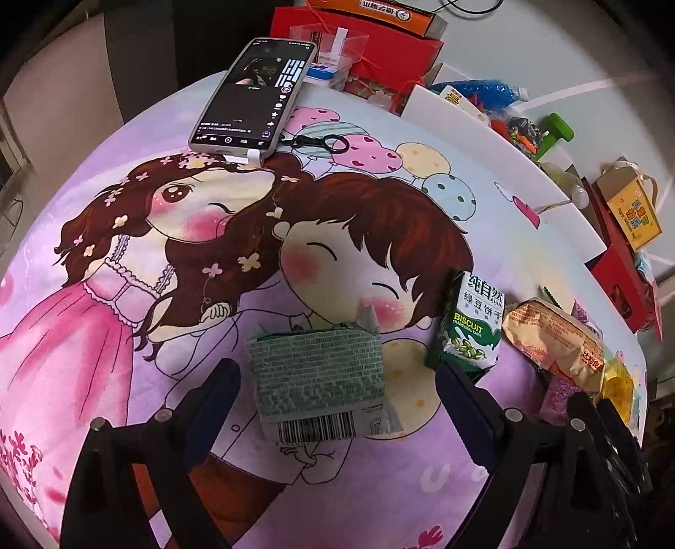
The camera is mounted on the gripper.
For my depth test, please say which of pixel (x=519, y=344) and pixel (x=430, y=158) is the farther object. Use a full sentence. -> As for pixel (x=519, y=344) and pixel (x=430, y=158), the farther away is pixel (x=430, y=158).
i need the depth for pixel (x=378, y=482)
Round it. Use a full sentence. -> Seen from the camera, pixel (x=378, y=482) lies at a depth of 12 cm.
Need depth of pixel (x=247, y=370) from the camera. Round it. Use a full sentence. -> Pixel (x=247, y=370) lies at roughly 13 cm from the camera.
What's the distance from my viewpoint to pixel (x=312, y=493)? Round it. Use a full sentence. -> The camera sees pixel (x=312, y=493) at a depth of 11 cm.
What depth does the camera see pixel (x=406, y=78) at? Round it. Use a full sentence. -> The distance between the lens and pixel (x=406, y=78) is 31 cm.
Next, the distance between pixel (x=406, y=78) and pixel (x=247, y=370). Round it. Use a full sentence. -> From pixel (x=406, y=78) to pixel (x=247, y=370) it is 47 cm.
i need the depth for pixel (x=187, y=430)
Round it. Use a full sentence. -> Measured from the camera, pixel (x=187, y=430) is 6 cm away.
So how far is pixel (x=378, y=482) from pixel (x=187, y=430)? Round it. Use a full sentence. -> The actual distance between pixel (x=378, y=482) and pixel (x=187, y=430) is close to 11 cm.
